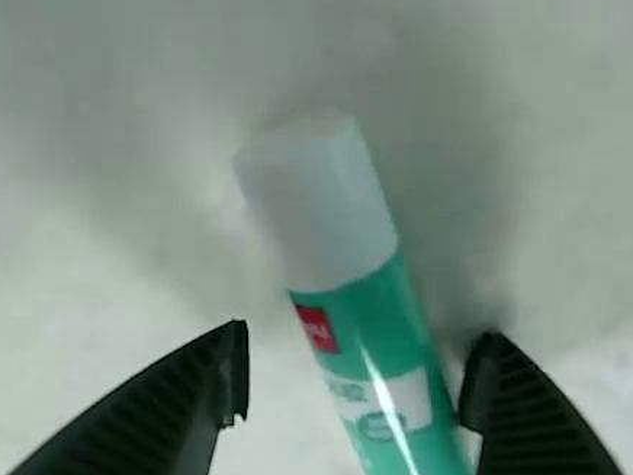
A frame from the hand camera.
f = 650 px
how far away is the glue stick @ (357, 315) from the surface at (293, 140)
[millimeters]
They're about 36 mm apart.
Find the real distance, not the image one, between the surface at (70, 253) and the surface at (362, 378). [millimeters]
About 64 mm apart.
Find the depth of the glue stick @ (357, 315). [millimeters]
Roughly 123 mm from the viewpoint.
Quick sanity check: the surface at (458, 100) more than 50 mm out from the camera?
yes
